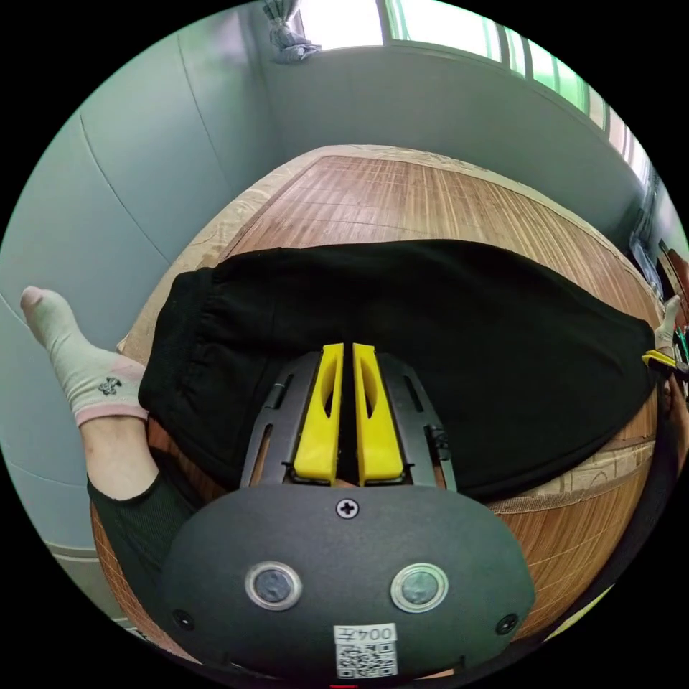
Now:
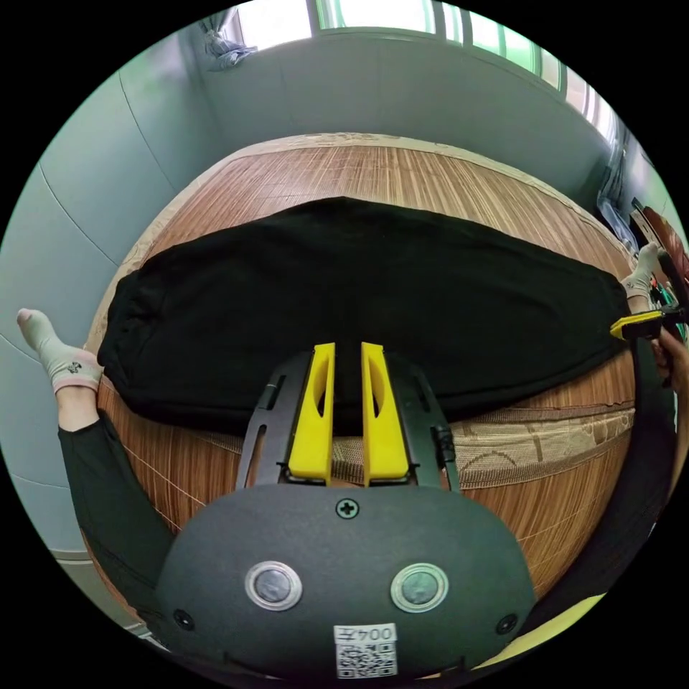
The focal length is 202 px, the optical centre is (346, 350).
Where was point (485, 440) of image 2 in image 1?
[600, 464]
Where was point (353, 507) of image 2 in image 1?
on the gripper
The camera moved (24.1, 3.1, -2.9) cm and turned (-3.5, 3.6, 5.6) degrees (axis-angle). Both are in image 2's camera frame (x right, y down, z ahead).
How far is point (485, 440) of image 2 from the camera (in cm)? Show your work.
Match in image 1: (600, 464)
Lens distortion: too large to triangulate
Estimated depth: about 16.9 cm
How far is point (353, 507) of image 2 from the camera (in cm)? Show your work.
Match in image 1: it moves with the camera, so can't triangulate
Estimated depth: about 4.8 cm
